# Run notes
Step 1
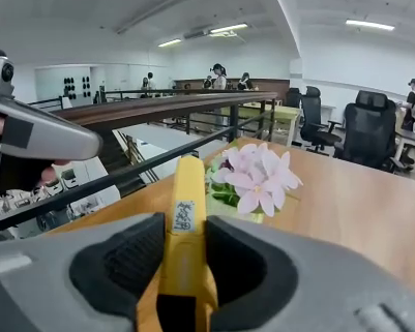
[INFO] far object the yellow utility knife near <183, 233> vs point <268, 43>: Point <268, 43>.
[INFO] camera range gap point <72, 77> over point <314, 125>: 1.7 meters.
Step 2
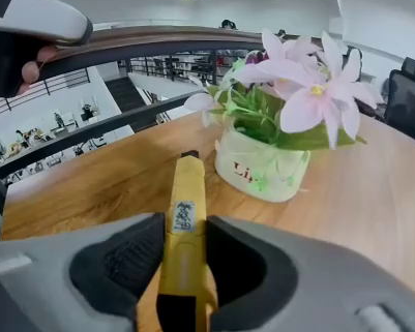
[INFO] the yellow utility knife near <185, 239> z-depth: 0.1 meters.
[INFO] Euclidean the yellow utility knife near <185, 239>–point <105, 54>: 0.4 meters.
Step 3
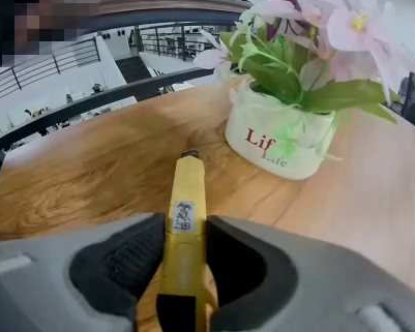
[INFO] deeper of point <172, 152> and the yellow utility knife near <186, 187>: Point <172, 152>.
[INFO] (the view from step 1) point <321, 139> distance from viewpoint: 2.1 meters.
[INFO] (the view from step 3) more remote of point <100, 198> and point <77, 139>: Point <77, 139>.
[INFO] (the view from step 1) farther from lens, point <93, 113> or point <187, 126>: Point <187, 126>.
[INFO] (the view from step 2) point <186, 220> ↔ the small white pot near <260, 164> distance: 0.1 meters.
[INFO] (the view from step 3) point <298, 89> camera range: 0.1 meters.
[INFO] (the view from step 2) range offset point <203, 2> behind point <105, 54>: 3.6 meters.
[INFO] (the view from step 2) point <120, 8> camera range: 3.1 meters.
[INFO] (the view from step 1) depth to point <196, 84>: 5.3 meters.
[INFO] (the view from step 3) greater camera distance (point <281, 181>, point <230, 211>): Point <281, 181>.
